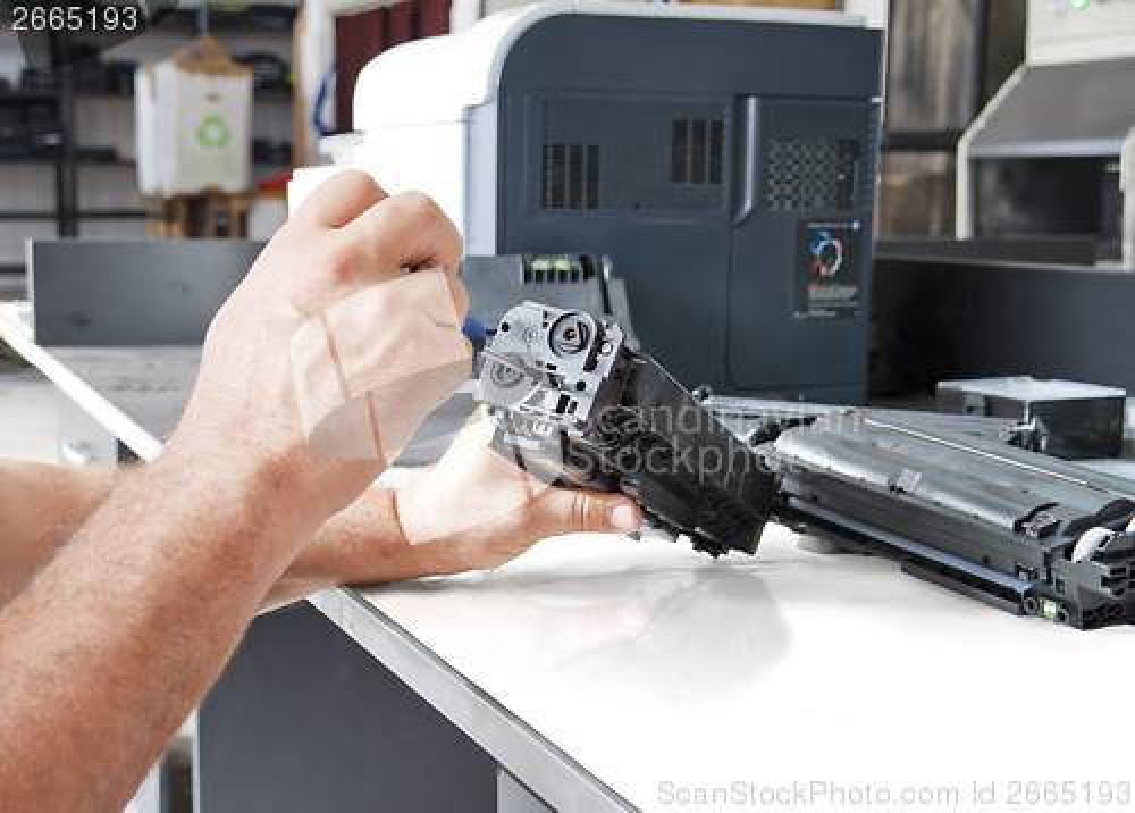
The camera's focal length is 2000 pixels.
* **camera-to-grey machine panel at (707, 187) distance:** 2.09 m
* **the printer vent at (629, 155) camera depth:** 2.05 m
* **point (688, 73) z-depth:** 2.06 m
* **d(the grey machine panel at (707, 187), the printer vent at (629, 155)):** 0.09 m
